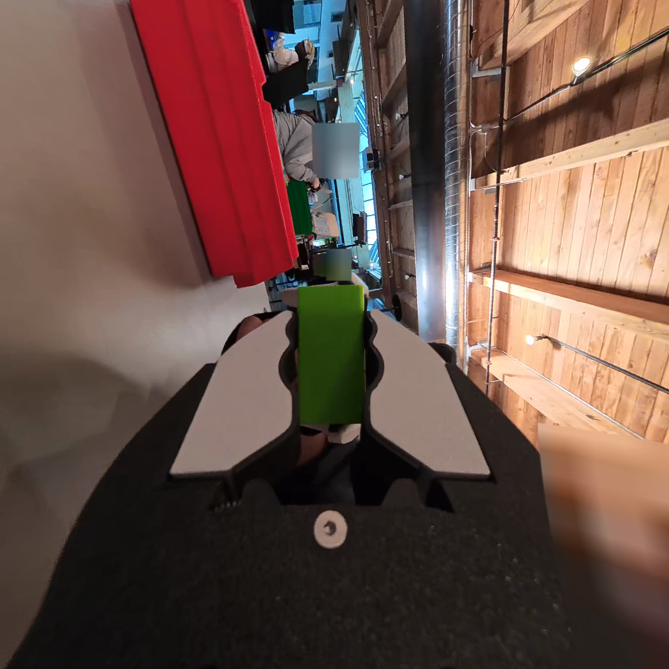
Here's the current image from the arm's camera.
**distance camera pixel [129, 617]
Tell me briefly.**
0.04 meters from the camera.

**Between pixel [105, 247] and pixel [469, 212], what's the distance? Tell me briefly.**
Somewhere around 4.66 meters.

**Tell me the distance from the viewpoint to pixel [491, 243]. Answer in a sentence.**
Pixel [491, 243] sits about 3.97 meters away.

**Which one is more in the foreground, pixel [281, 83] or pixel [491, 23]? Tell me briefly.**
Pixel [281, 83], it seems.

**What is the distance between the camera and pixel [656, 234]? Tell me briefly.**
Close to 2.18 meters.

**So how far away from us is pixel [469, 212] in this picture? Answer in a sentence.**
It's roughly 4.00 meters from the lens.

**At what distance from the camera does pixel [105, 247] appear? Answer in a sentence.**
I'd estimate 0.18 meters.

